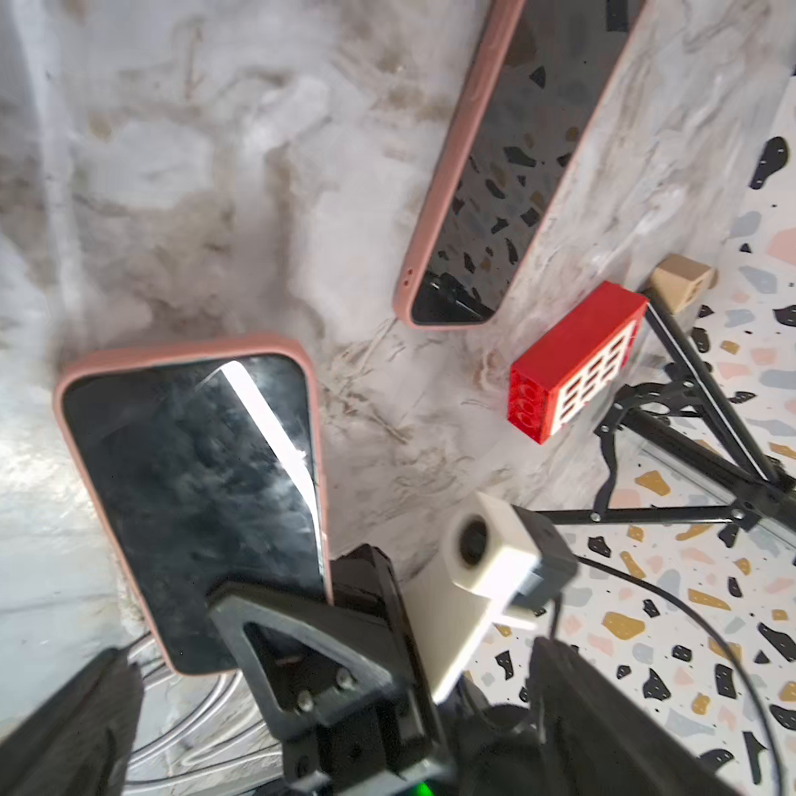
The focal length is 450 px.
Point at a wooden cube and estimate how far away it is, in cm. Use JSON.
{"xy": [680, 280], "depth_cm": 35.1}
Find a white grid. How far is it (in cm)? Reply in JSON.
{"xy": [605, 363], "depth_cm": 31.4}
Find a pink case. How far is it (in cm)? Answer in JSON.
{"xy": [185, 355], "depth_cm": 11.9}
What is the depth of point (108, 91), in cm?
10.2
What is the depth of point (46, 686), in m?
0.202
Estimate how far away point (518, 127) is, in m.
0.169
